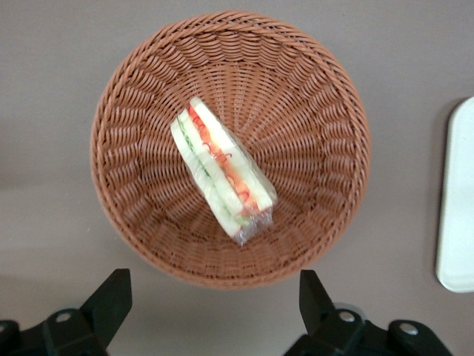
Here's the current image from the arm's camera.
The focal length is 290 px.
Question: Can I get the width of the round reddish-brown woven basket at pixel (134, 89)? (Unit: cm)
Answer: Around 28.8 cm, I'd say.

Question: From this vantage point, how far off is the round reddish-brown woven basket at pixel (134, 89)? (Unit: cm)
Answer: About 29.3 cm from the camera.

